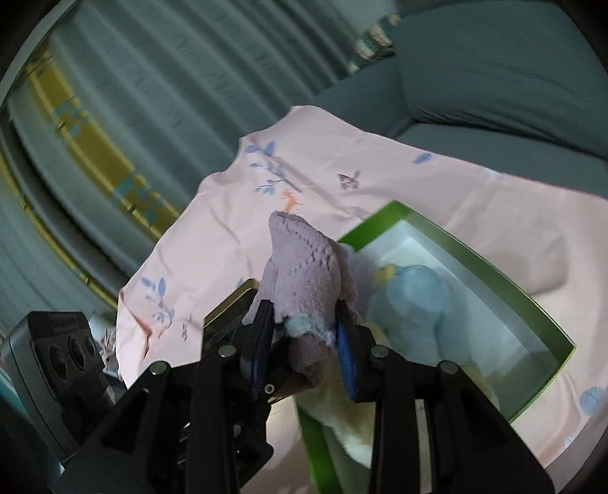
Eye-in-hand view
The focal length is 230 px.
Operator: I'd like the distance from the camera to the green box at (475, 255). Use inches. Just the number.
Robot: 6.4
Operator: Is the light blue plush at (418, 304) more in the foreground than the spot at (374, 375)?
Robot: Nope
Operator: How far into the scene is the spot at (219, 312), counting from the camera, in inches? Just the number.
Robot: 12.9
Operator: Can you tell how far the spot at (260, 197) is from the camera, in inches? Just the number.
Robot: 24.6
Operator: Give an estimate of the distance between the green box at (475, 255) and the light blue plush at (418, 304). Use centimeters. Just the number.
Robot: 7.0
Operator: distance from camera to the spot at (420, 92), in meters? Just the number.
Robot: 0.482
